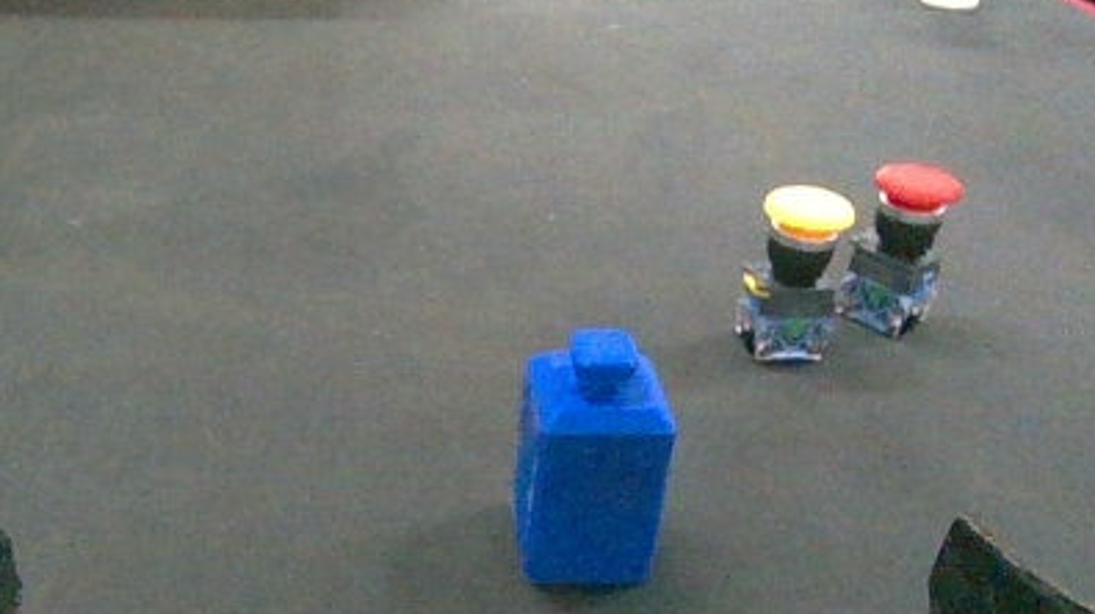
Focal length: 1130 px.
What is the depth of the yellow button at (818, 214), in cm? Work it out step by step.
Physical size ≈ 3.8 cm
Edge pixels: (767, 214), (853, 214)
Size in the image = 853 - 767 = 86 px
Depth = focal length × physical size / size in the image = 1130 × 3.8 / 86 = 49.9 cm
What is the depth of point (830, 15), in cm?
109.3
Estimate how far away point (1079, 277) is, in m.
0.62
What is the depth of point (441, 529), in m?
0.43
